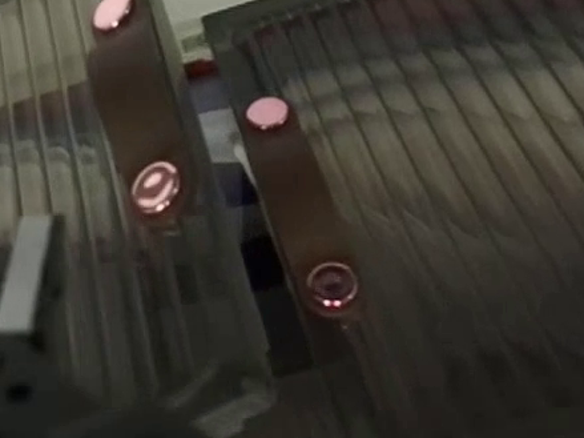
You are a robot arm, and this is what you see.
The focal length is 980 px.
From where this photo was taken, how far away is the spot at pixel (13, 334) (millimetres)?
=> 119
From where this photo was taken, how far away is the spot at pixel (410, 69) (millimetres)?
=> 381
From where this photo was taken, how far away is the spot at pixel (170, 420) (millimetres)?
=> 98
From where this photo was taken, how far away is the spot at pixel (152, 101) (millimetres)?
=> 257
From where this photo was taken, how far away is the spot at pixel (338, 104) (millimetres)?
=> 375
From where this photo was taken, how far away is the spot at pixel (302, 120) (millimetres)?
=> 371
